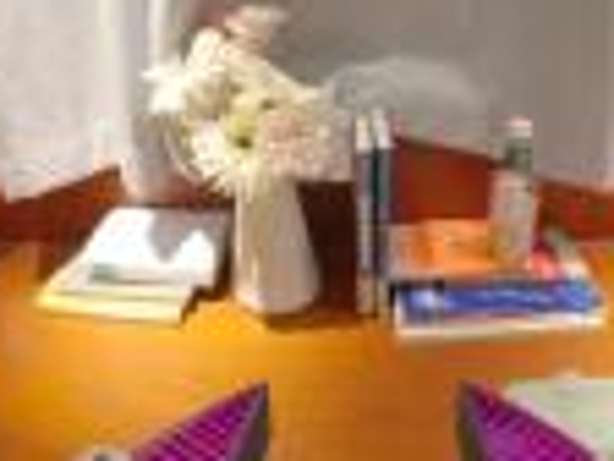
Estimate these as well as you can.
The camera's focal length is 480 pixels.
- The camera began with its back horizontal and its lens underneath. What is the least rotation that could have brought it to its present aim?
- 61 degrees
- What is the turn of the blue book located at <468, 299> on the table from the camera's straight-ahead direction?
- 80 degrees
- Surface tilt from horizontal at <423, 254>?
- 2 degrees
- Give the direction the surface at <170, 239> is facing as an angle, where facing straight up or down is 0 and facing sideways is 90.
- 8 degrees
